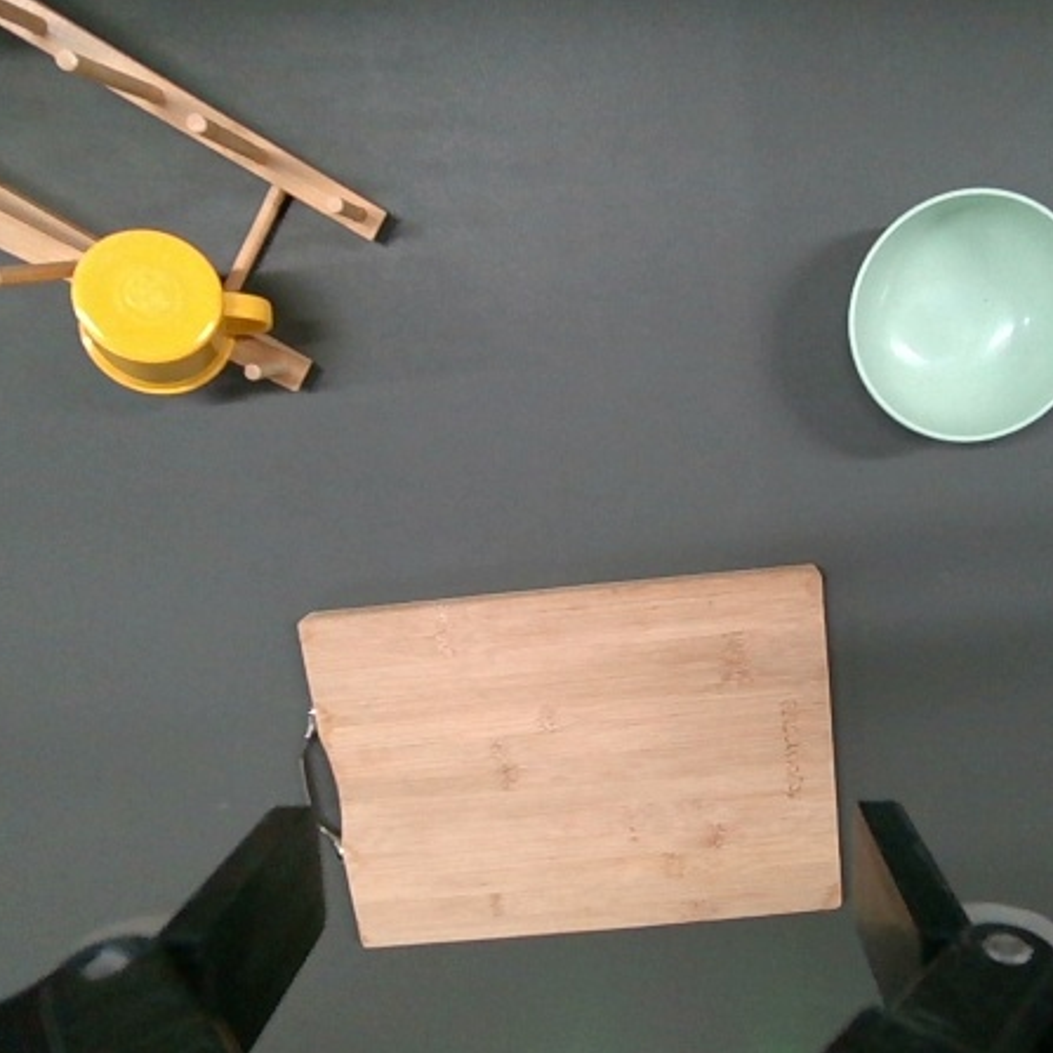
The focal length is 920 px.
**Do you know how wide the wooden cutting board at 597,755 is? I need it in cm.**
32.3 centimetres

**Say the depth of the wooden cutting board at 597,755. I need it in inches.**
23.3 inches

